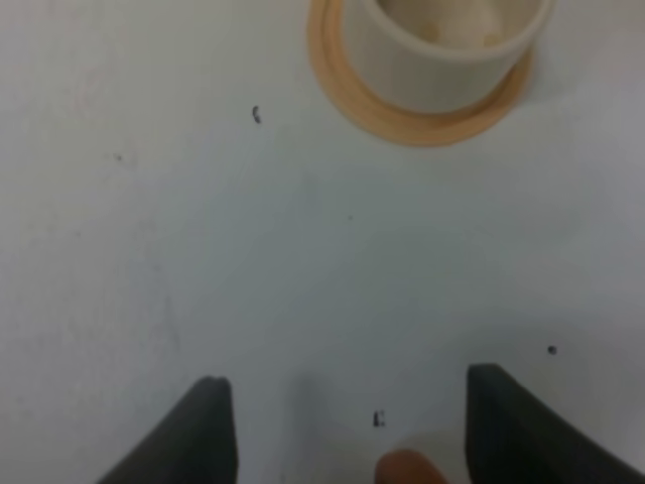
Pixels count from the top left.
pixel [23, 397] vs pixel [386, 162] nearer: pixel [23, 397]
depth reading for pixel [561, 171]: 193 millimetres
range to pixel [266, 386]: 170 millimetres
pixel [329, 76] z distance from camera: 191 millimetres
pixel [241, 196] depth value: 181 millimetres
